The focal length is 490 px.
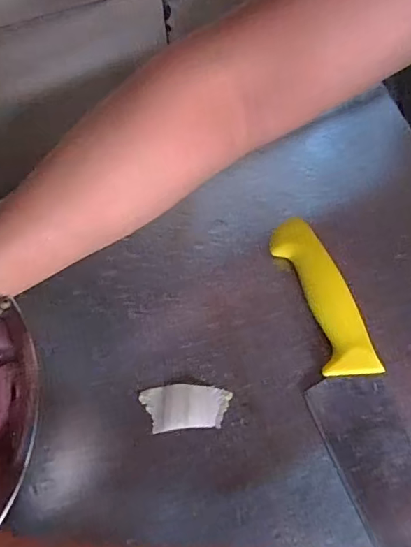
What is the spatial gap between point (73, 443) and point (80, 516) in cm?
5.0

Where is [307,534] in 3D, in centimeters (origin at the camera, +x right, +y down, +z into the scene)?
(7.0, 17.7, 34.8)

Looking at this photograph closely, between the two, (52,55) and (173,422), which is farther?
(52,55)

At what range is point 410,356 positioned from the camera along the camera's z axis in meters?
0.370

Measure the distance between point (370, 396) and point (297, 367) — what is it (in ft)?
0.181

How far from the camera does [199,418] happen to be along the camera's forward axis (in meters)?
0.377

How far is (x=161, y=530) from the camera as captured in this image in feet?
1.180

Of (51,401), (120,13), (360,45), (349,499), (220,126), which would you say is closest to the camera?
(360,45)

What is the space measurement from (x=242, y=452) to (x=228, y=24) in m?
0.287

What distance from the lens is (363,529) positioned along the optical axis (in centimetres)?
34.6

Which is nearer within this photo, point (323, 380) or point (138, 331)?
point (323, 380)

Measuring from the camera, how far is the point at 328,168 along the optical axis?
41.6 centimetres

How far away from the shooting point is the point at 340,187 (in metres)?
0.412

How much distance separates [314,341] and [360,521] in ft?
0.405

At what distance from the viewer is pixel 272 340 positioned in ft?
1.277

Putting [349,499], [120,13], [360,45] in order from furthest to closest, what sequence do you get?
[120,13] → [349,499] → [360,45]

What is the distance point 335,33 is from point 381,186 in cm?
21.6

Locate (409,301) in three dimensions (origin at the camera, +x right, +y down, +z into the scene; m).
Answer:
(0.158, 0.021, 0.383)

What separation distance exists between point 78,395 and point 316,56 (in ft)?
1.001

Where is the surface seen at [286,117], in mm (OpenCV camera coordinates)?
(42, -81, 250)

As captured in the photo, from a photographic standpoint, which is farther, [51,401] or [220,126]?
[51,401]

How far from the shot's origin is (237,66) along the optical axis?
0.763 feet

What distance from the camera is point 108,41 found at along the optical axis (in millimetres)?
593
